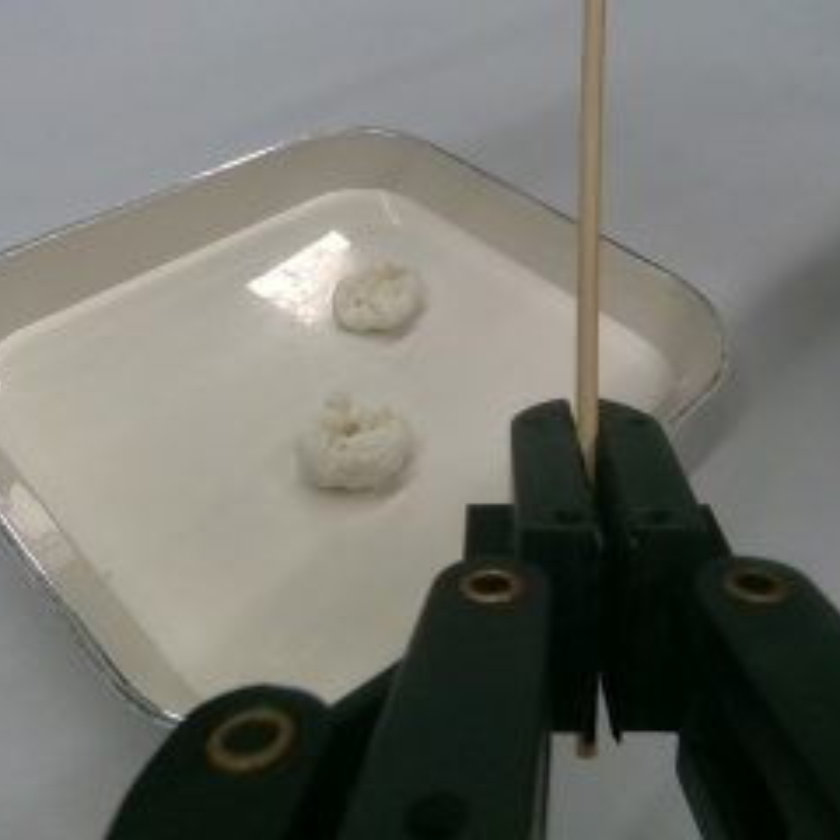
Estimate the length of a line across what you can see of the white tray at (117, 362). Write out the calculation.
Physical size ≈ 15.1 cm
Edges: (34, 568), (538, 203)
Size in the image = √((538 - 34)² + (568 - 203)²) = 622 px
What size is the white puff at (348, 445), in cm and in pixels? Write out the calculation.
Physical size ≈ 2.3 cm
Edges: (302, 430), (405, 464)
Size in the image = √((405 - 302)² + (464 - 430)²) = 108 px
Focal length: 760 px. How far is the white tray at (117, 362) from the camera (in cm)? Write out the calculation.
Distance from the camera = focal length × physical size / size in the image = 760 × 15.1 / 622 = 18.5 cm
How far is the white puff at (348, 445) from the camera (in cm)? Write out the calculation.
Distance from the camera = focal length × physical size / size in the image = 760 × 2.3 / 108 = 16.2 cm
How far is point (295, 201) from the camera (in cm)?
23.5
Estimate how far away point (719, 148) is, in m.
0.281
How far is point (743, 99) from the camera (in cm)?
31.2
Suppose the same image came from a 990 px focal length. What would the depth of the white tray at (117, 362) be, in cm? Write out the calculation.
Distance from the camera = focal length × physical size / size in the image = 990 × 15.1 / 622 = 24.0 cm
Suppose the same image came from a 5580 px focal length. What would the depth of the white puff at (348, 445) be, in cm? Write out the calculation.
Distance from the camera = focal length × physical size / size in the image = 5580 × 2.3 / 108 = 118.8 cm
